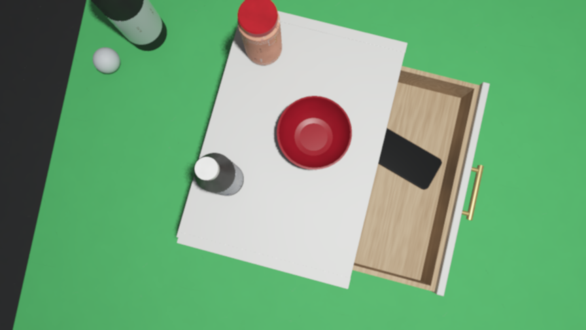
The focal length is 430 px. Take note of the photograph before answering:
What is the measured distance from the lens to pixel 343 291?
937 millimetres

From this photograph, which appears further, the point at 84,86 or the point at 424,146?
the point at 84,86

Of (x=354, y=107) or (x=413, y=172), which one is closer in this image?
(x=354, y=107)

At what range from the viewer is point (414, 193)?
83.6cm

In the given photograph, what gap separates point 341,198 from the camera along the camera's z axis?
73.7cm

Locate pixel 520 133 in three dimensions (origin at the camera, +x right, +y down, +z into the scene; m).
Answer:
(0.510, -0.071, 0.974)

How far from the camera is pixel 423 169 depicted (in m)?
0.833

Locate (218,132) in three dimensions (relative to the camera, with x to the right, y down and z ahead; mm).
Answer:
(-129, -56, 751)

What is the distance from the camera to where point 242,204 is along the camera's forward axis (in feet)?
2.417

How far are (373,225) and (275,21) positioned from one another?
419 mm

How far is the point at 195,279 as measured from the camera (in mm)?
942

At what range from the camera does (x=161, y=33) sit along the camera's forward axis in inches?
38.43

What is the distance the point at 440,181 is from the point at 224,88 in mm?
444

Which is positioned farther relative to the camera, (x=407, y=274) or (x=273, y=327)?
(x=273, y=327)

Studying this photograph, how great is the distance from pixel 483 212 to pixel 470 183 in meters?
0.068

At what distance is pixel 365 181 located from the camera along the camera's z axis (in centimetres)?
74.0

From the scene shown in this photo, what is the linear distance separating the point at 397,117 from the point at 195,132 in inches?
17.50
